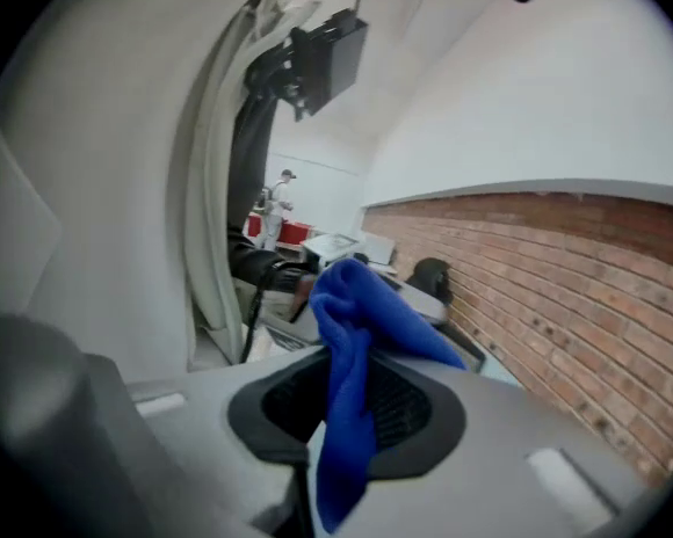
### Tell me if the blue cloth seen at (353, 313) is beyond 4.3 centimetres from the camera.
Yes

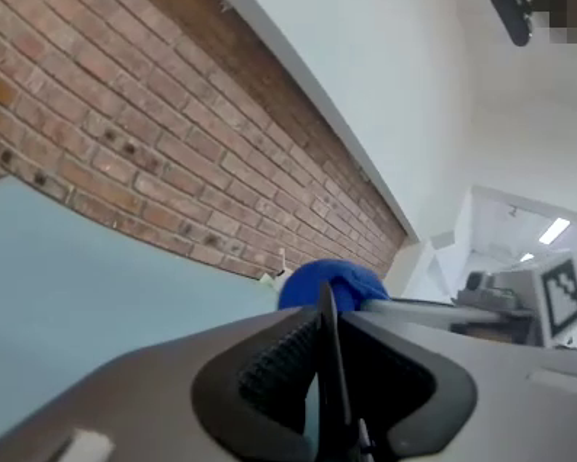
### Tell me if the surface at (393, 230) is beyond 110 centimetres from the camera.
Yes

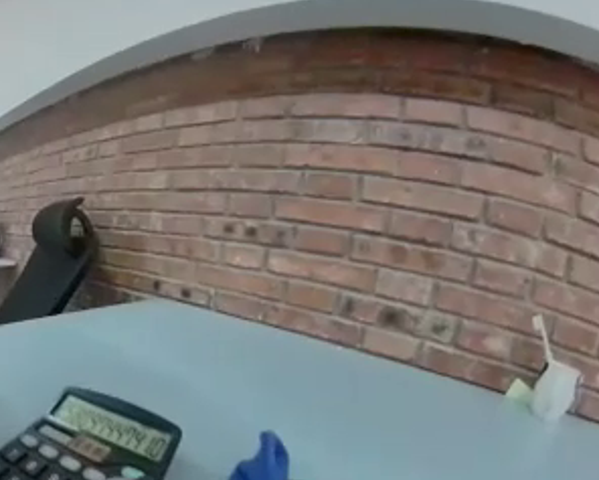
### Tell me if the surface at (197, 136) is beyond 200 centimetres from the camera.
No

